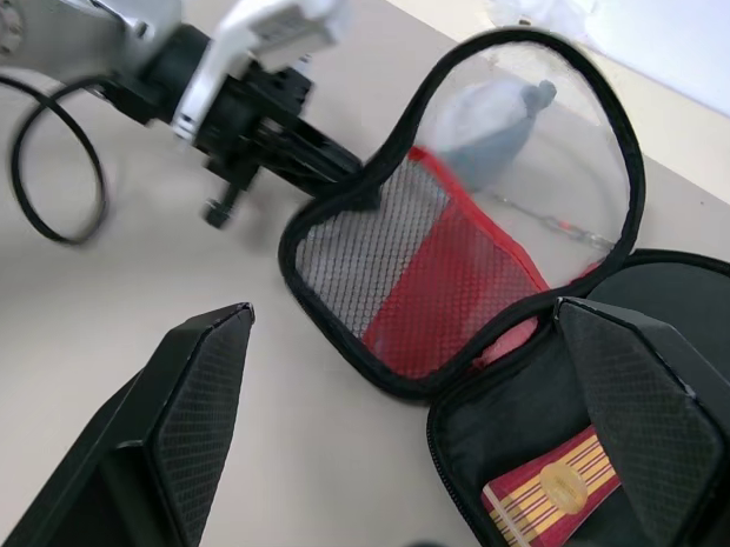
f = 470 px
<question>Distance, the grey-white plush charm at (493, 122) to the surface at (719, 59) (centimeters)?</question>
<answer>Around 37.2 centimeters.</answer>
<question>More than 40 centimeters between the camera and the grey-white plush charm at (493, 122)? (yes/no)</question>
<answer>No.</answer>
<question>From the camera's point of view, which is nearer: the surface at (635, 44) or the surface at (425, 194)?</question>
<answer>The surface at (425, 194).</answer>
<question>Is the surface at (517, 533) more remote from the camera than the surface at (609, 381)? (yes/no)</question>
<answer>Yes.</answer>
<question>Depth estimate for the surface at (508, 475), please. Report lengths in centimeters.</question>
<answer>Around 20.3 centimeters.</answer>
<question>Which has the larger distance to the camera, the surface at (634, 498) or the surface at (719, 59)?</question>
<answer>The surface at (719, 59).</answer>
